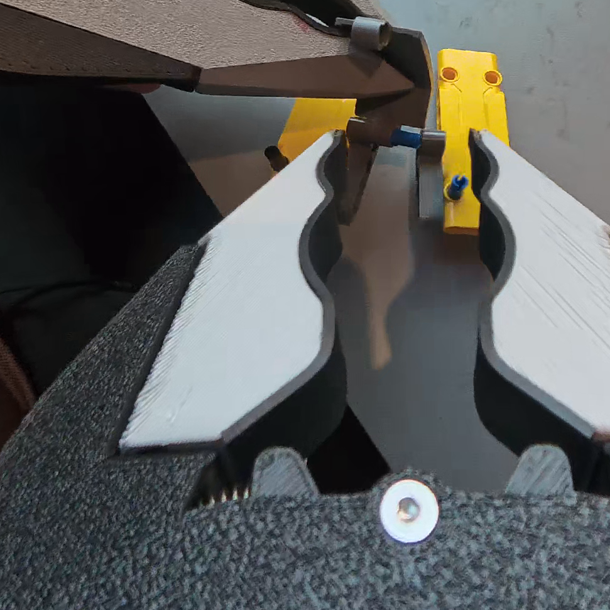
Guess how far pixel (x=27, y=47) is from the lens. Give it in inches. 4.2
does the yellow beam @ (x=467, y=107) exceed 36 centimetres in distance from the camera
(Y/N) N
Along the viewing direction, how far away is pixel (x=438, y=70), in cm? 16.0
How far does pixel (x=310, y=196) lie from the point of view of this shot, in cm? 10.6
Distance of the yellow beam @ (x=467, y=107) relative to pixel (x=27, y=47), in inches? 4.7
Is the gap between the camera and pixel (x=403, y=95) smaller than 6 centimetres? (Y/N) N
